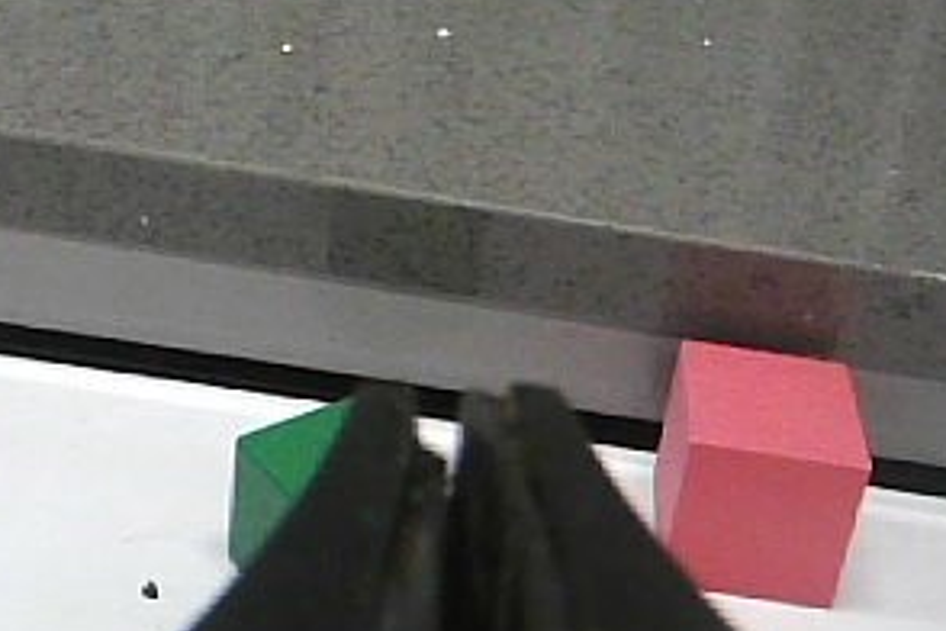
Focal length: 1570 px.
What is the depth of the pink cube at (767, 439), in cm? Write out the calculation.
Physical span ≈ 8.2 cm
Endpoints: (743, 595), (780, 356)
Span in pixels = sqrt((780 - 743)^2 + (595 - 356)^2) = 242 px
Depth = focal length * physical span / span in pixels = 1570 * 8.2 / 242 = 53.2 cm
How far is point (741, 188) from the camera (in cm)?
60.0
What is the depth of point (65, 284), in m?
0.595
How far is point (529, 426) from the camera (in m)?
0.112
